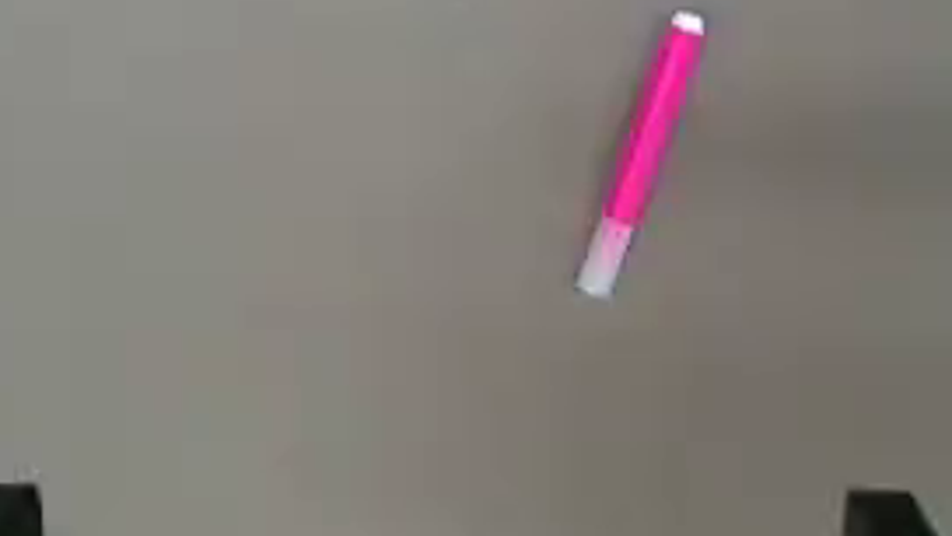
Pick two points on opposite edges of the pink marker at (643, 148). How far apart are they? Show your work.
True span ~ 13.5 cm
Opposite edges: (592, 296), (691, 12)
Span in the image = sqrt((691 - 592)**2 + (296 - 12)**2) = 301 px
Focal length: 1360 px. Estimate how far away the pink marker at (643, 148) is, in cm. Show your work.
Depth = focal length * true span / span in the image = 1360 * 13.5 / 301 = 61.0 cm
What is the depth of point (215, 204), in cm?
60.9
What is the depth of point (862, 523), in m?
0.137
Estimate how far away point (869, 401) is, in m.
0.630
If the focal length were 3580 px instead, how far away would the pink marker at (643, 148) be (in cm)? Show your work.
Depth = focal length * true span / span in the image = 3580 * 13.5 / 301 = 160.6 cm
